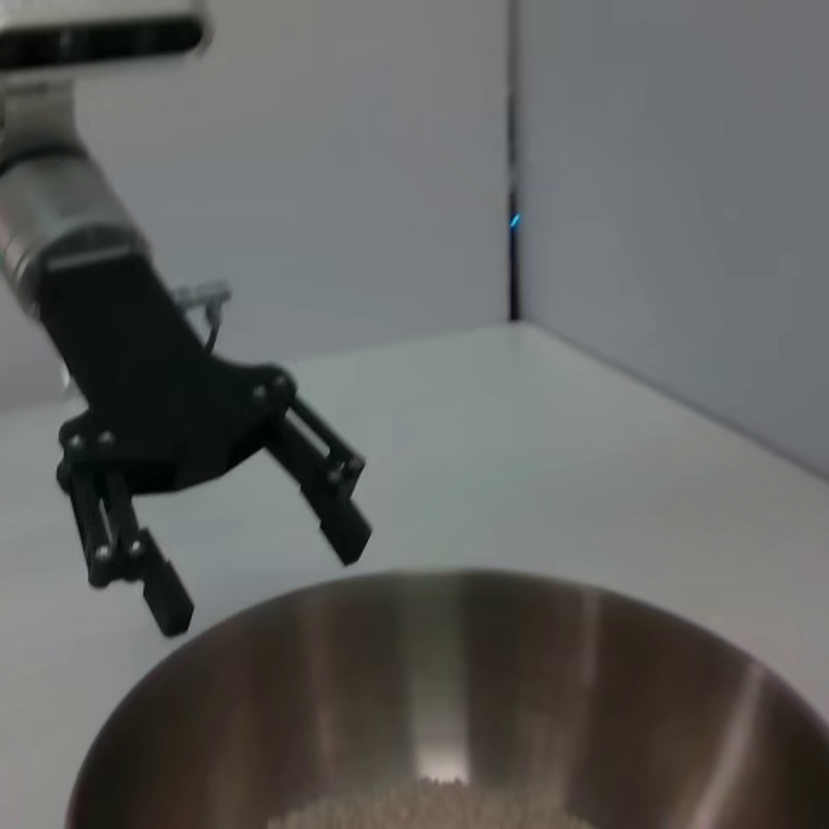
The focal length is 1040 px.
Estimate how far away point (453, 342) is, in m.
0.948
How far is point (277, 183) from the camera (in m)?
0.884
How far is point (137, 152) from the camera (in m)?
0.839
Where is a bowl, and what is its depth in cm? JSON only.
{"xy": [563, 691], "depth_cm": 38.8}
